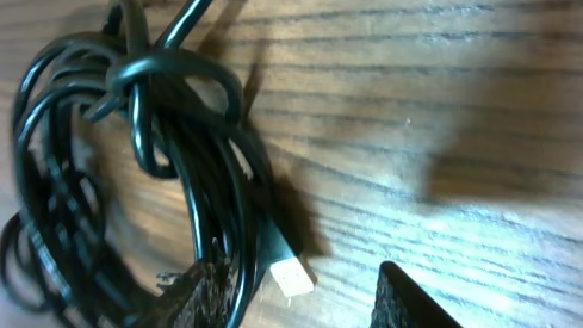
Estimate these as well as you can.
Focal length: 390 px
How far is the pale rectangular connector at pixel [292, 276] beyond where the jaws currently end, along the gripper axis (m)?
0.034 metres

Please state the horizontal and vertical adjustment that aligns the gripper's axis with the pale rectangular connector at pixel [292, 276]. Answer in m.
left by 0.004 metres; down by 0.032 metres

